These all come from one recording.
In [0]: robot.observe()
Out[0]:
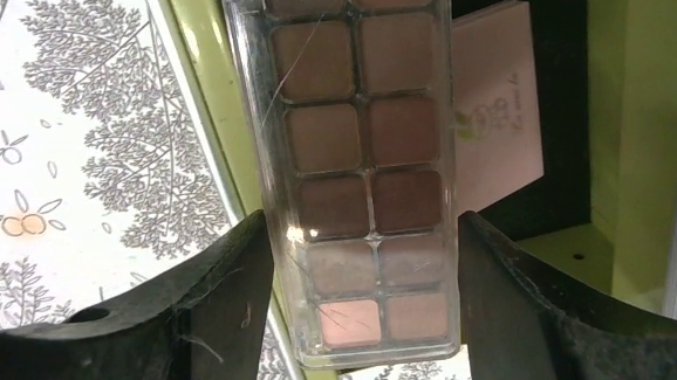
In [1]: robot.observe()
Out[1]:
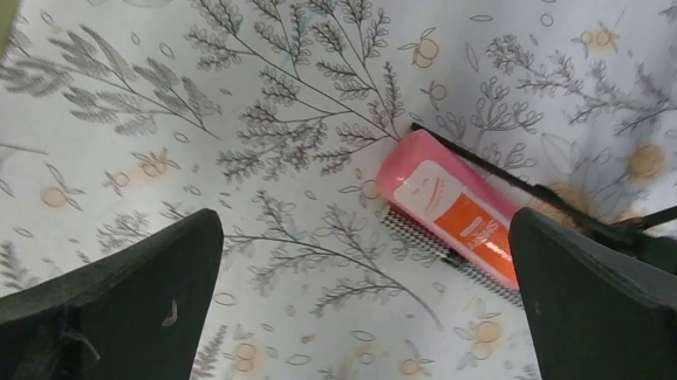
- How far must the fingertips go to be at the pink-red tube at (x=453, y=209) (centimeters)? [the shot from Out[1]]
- 6.8 cm
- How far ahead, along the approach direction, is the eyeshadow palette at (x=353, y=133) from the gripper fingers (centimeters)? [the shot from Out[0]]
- 0.6 cm
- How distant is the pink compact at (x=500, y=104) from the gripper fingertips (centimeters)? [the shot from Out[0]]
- 7.3 cm
